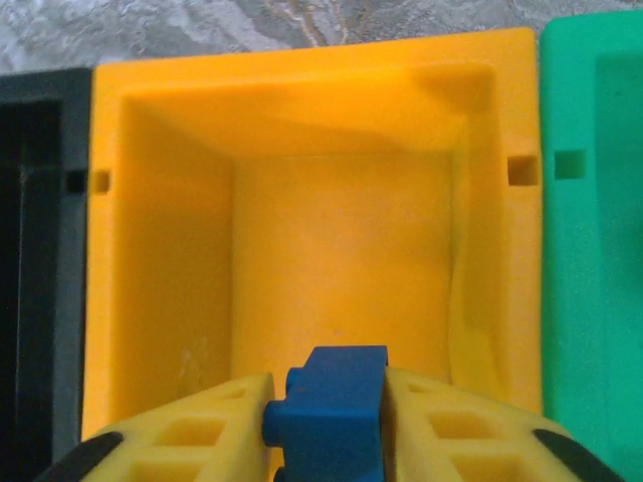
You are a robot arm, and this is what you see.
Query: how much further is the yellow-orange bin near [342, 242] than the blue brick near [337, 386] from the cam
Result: About 9.2 cm
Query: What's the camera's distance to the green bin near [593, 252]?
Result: About 8.6 cm
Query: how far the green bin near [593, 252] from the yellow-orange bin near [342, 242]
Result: About 10.1 cm
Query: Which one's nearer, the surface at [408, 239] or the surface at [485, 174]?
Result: The surface at [485, 174]
